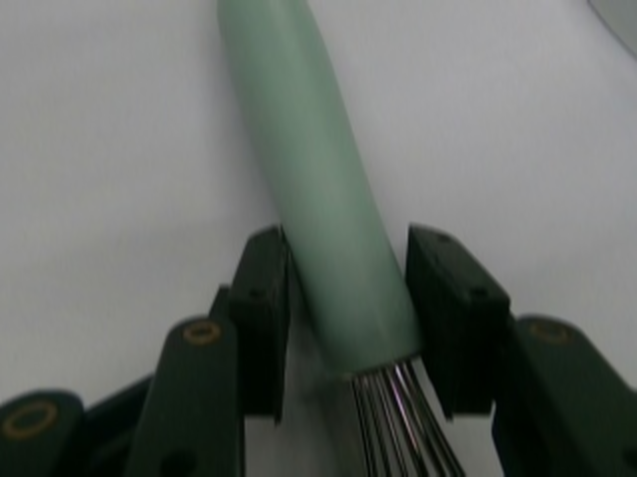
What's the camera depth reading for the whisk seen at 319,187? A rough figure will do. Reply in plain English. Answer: I'd estimate 0.08 m.
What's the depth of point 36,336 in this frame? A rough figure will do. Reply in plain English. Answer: Around 0.10 m.
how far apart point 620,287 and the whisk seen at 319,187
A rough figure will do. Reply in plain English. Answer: 0.09 m
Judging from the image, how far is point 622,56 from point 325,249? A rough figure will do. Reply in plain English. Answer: approx 0.12 m
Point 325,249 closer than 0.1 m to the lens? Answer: Yes
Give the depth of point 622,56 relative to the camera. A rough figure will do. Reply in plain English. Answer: 0.13 m, roughly.
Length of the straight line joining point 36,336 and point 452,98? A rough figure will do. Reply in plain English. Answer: It comes to 0.13 m.
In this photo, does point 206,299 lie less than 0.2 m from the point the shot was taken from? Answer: Yes
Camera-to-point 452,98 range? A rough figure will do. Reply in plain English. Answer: The camera is 0.12 m from point 452,98.
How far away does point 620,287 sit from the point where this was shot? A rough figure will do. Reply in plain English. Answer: I'd estimate 0.12 m.
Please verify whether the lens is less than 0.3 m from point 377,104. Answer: Yes
